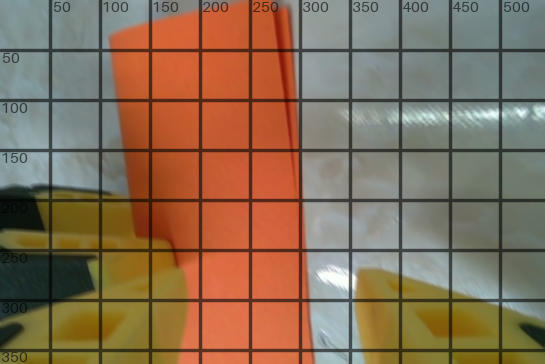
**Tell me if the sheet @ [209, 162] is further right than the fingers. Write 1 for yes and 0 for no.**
0

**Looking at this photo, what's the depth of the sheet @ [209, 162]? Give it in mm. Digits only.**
149

